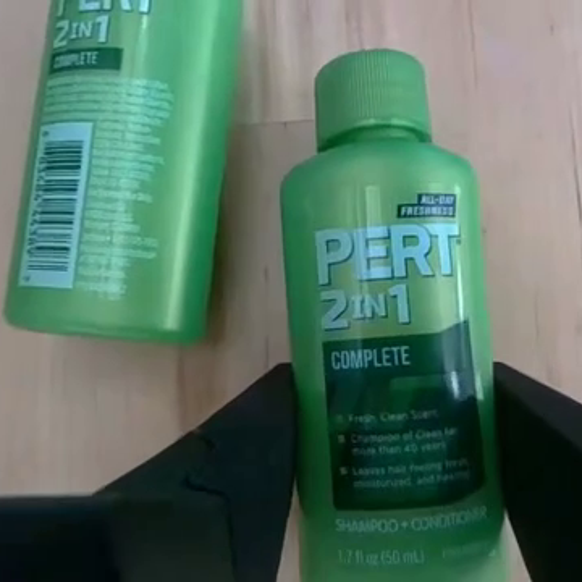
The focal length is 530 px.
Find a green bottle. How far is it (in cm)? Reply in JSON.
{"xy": [400, 498], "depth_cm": 8.1}
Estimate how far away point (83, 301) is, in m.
0.092
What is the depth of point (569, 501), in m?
0.070
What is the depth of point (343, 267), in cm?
8.6
